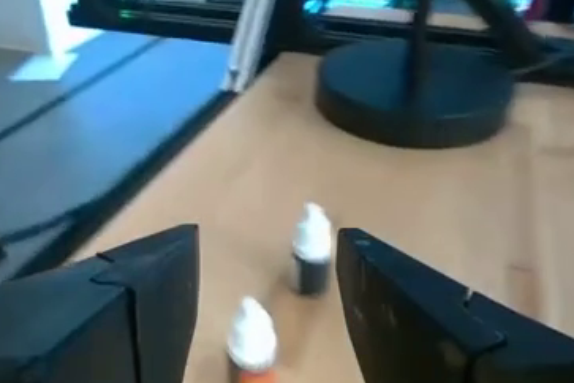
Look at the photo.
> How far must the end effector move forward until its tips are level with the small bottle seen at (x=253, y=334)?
Roughly 6.2 centimeters.
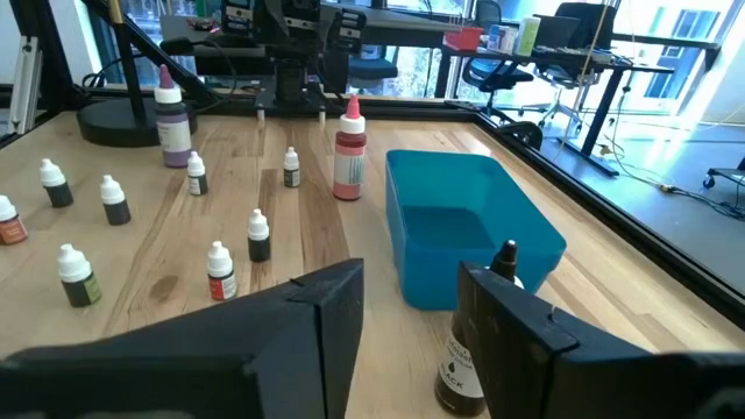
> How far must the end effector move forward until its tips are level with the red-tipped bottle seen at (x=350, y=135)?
Roughly 31.4 centimeters.
